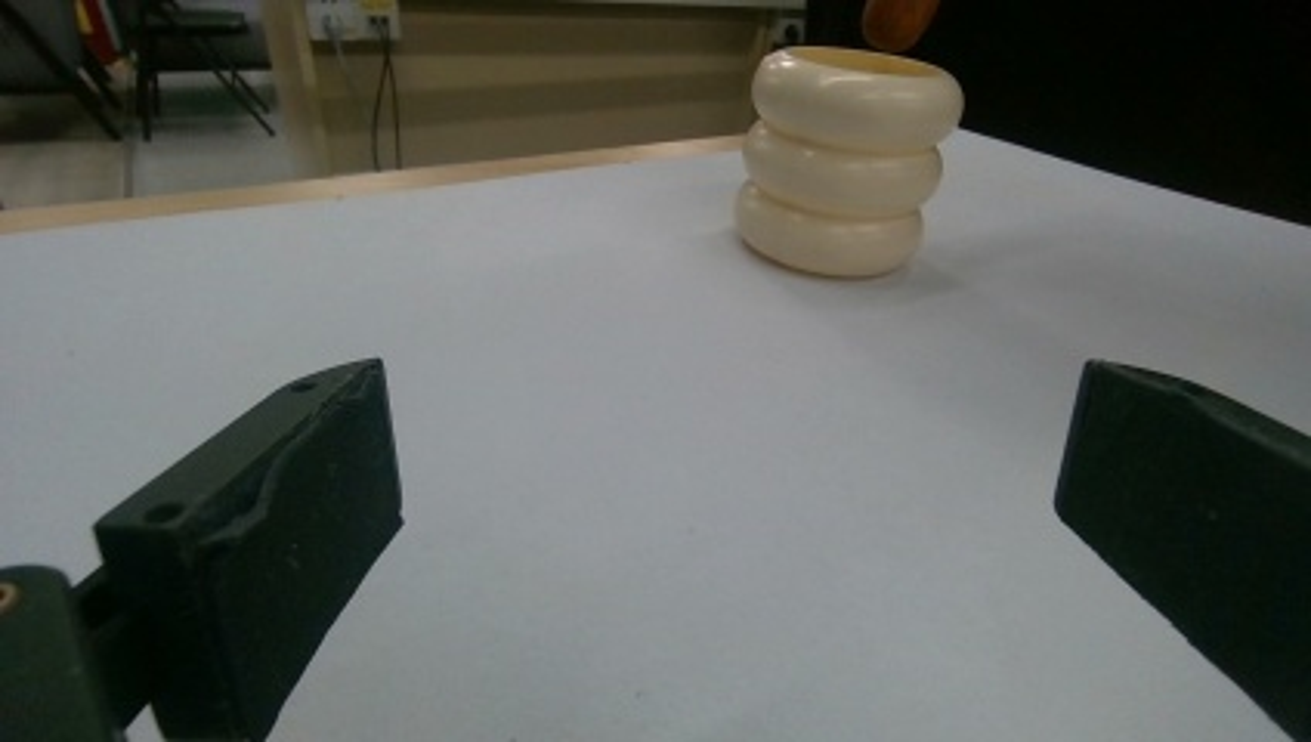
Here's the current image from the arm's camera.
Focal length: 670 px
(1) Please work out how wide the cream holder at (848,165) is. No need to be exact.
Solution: approx. 4 in
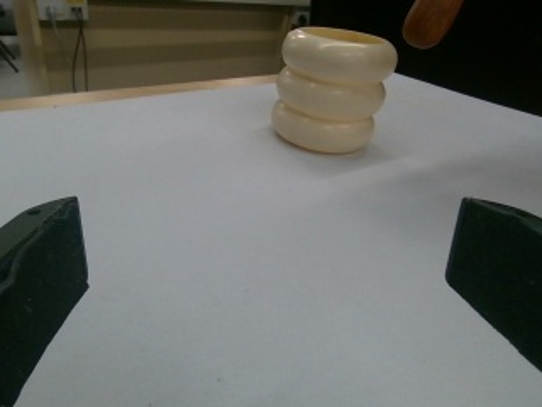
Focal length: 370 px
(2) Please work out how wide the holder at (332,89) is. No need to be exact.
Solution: approx. 4 in
